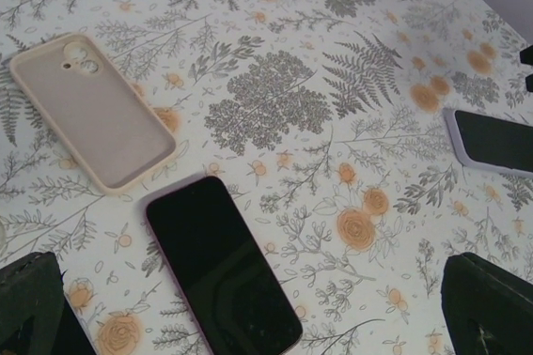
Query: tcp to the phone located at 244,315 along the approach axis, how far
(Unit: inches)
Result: 6
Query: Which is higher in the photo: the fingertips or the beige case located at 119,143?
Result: the beige case located at 119,143
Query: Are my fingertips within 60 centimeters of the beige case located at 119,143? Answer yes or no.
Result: yes
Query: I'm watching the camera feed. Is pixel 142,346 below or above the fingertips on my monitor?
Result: below
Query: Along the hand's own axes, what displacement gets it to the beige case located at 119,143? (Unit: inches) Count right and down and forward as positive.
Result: (-4, 3, 9)
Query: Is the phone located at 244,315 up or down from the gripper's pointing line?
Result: down
